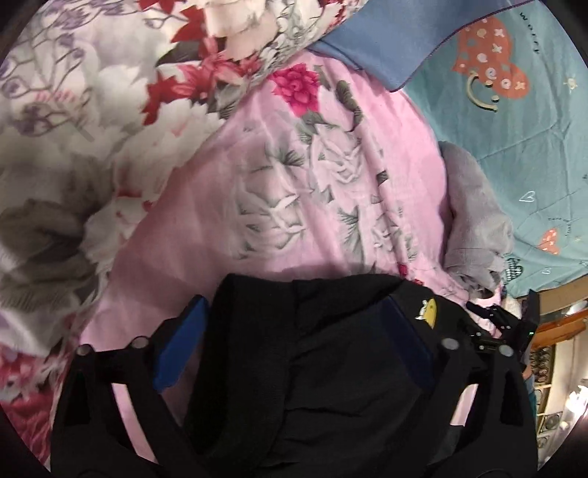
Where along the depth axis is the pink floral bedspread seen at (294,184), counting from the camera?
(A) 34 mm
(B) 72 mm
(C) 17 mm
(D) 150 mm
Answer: D
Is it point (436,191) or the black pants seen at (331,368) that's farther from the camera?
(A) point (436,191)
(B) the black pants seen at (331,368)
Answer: A
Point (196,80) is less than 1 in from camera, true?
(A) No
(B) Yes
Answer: A
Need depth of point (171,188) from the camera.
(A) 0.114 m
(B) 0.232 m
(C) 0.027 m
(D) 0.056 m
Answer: A
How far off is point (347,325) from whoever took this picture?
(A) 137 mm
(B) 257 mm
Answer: A
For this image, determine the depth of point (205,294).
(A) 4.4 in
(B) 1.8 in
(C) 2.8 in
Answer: A
